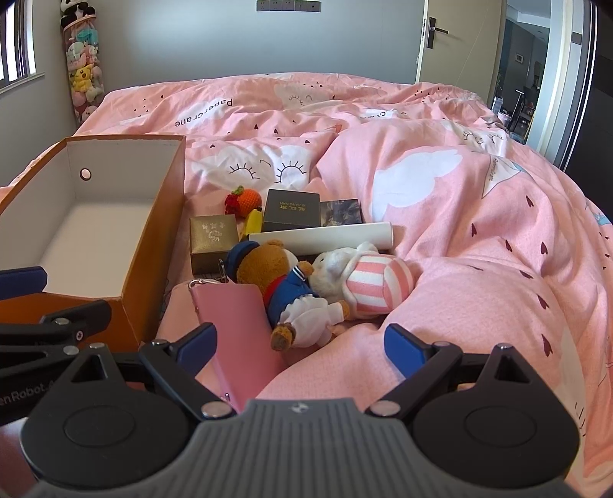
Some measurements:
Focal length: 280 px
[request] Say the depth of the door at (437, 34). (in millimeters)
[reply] 1452 millimetres.
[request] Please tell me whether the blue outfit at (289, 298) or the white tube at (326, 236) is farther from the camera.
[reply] The white tube.
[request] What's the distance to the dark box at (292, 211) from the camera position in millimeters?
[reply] 380 millimetres.
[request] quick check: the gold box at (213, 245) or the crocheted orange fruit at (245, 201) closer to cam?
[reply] The gold box.
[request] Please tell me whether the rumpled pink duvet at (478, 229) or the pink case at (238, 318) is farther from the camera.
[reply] The rumpled pink duvet.
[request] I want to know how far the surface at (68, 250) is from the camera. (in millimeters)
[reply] 309 millimetres.
